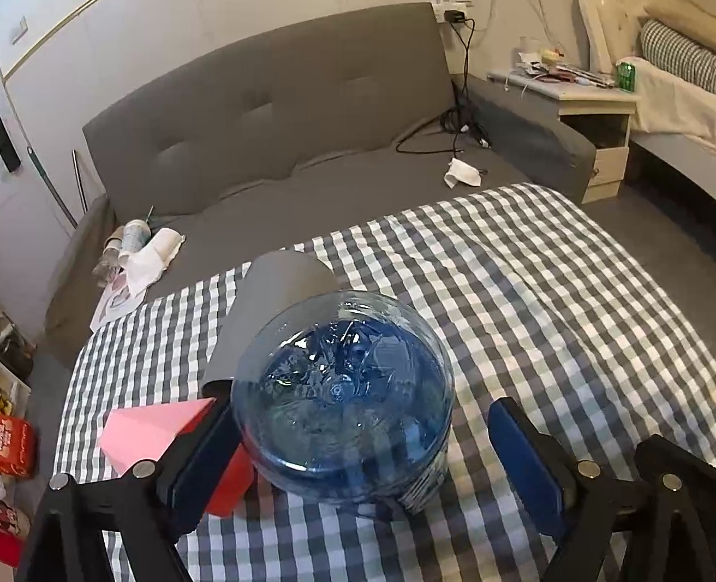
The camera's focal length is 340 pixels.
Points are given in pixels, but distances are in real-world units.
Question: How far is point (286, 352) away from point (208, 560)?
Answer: Around 16.0 cm.

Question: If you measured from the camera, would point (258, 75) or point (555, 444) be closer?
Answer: Point (555, 444).

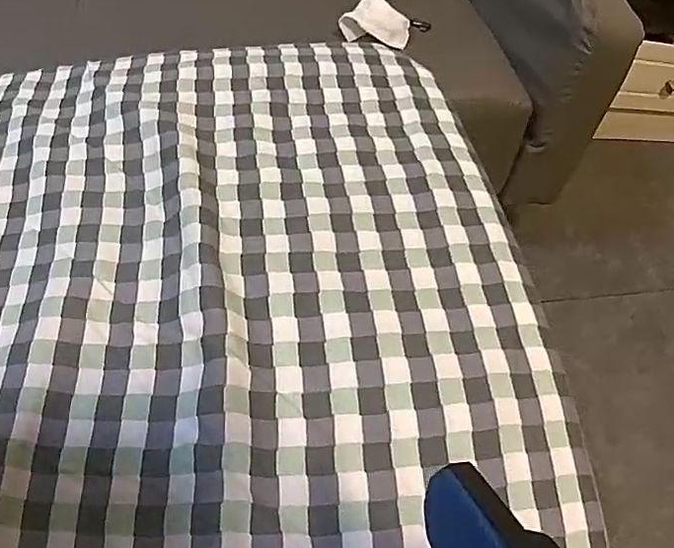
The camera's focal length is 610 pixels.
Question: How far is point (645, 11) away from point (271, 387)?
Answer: Around 123.5 cm.

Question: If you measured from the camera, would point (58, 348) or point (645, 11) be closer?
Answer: Point (58, 348).

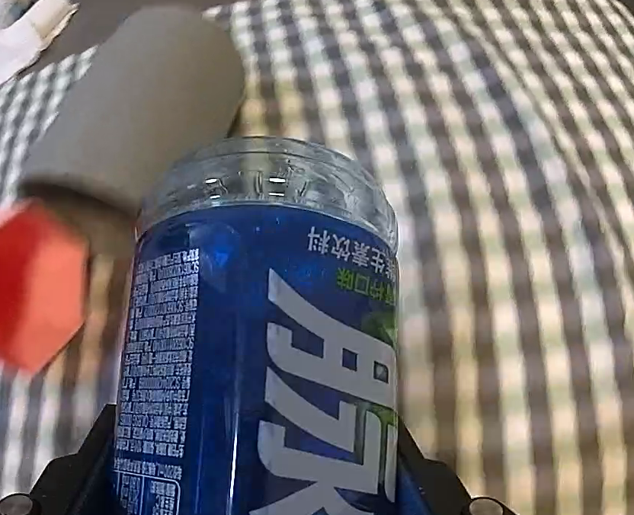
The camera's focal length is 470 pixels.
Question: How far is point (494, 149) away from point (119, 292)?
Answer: Around 17.5 cm.

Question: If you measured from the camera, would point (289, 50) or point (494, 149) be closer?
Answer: Point (494, 149).

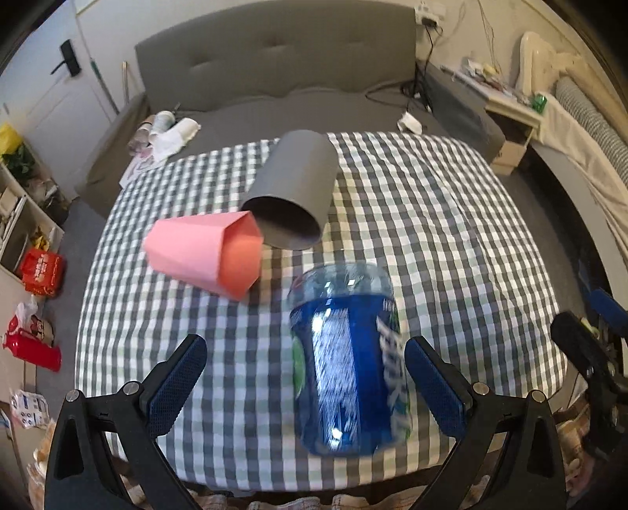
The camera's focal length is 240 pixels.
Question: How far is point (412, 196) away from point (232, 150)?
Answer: Around 24.2 cm.

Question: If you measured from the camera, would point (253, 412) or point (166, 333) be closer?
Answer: Point (253, 412).

